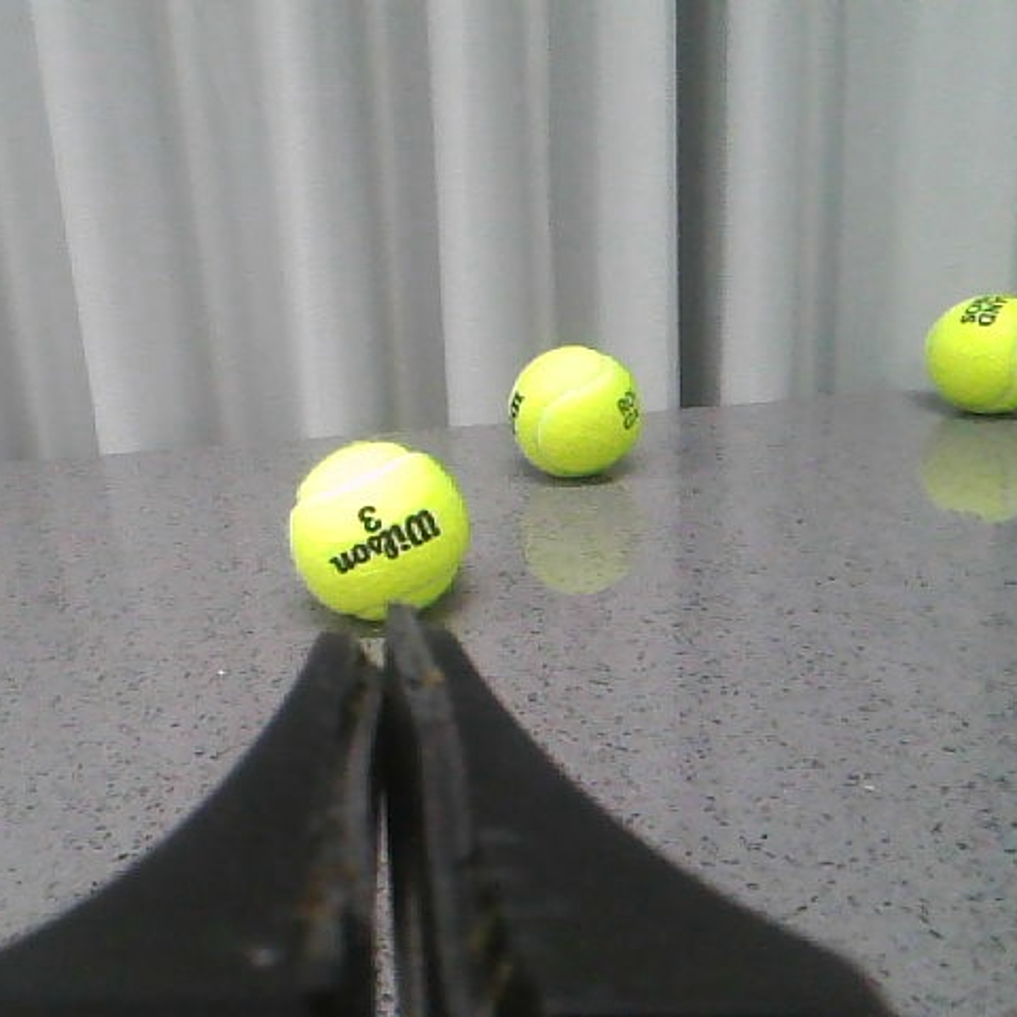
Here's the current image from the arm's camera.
Question: How far should the jaws open to grab the Wilson ball?
Answer: Roughly 6.6cm.

Question: How far does the camera sit from the Wilson ball?
Answer: Roughly 36.9cm.

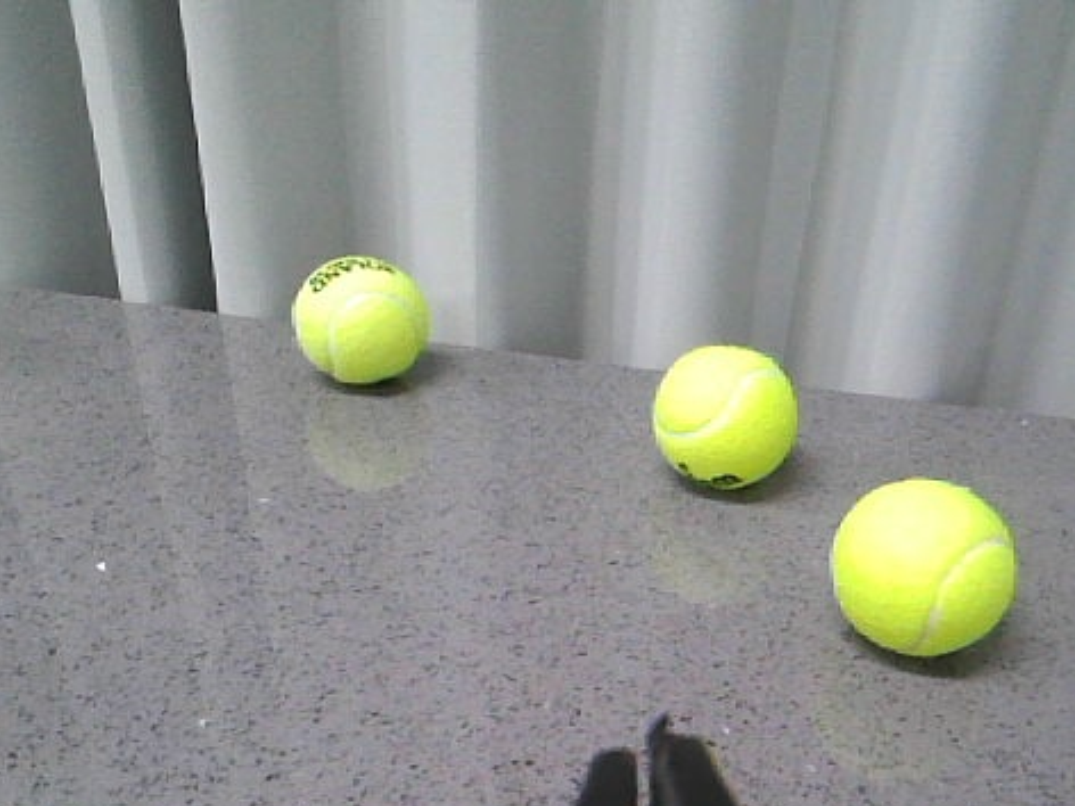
Question: How far should the jaws open to grab the ball?
Answer: Roughly 6.6cm.

Question: How far does the camera sit from the ball?
Answer: Roughly 39.5cm.

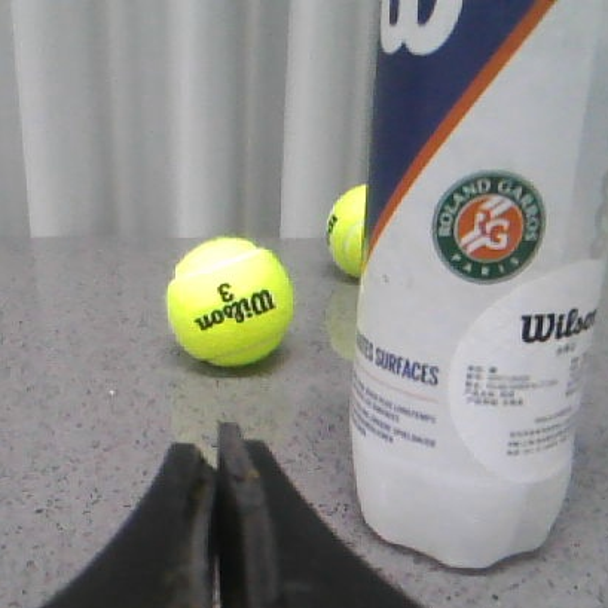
Question: How far does the camera sit from the Wilson ball?
Answer: Roughly 36.1cm.

